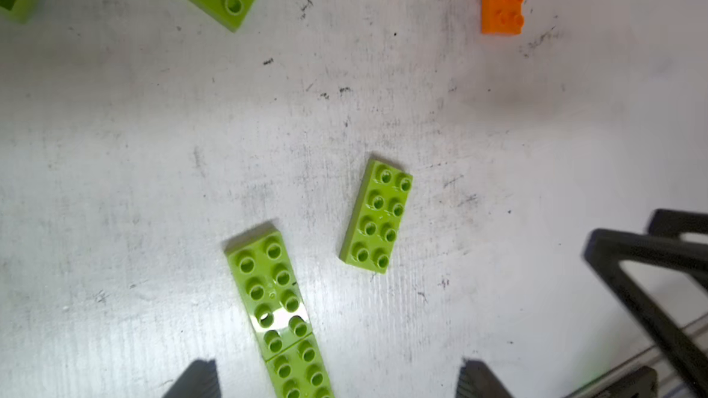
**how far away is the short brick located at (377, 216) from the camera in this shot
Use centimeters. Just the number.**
25.4

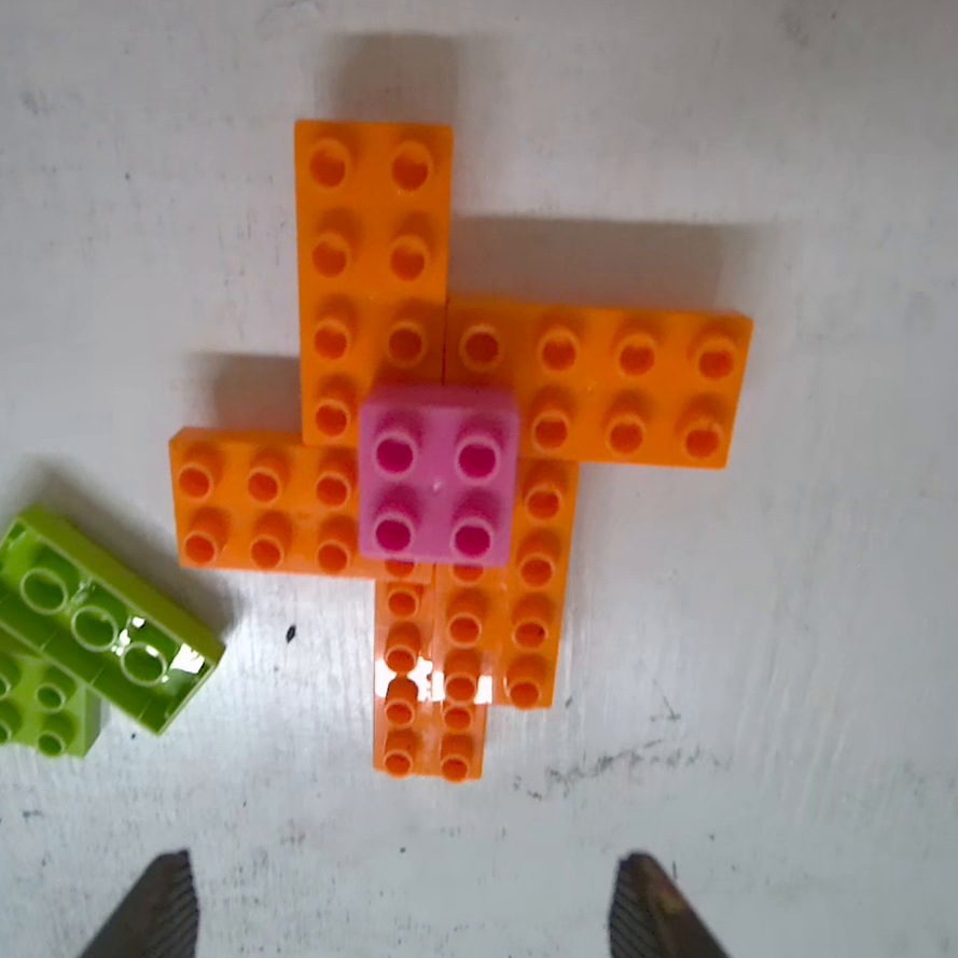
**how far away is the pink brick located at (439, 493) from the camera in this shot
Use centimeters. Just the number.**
14.8

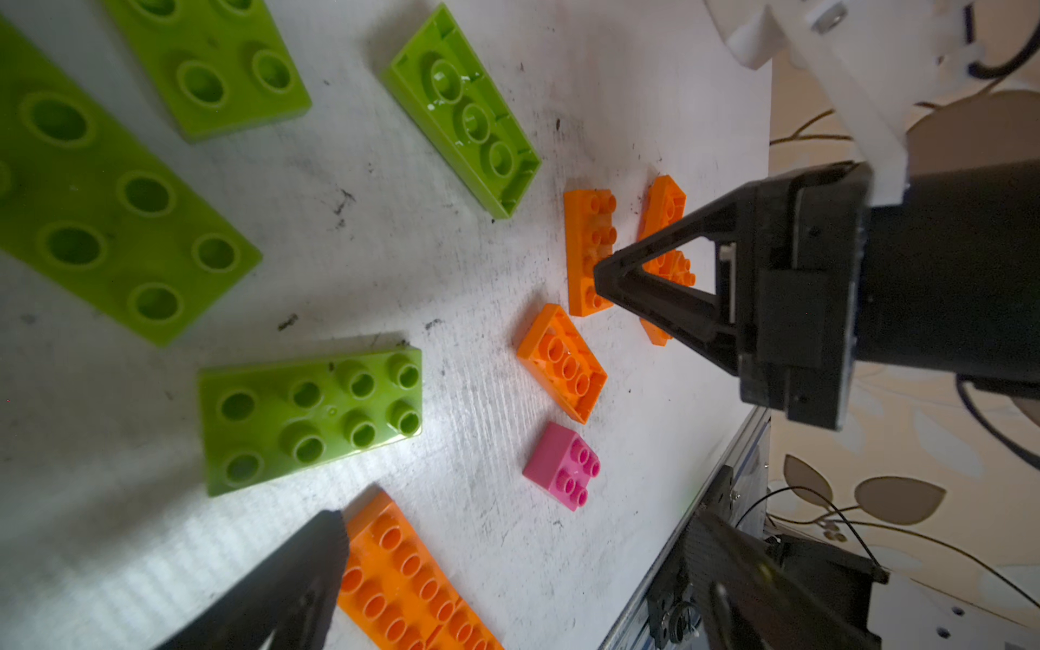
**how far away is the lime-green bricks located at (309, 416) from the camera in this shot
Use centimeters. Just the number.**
11.0

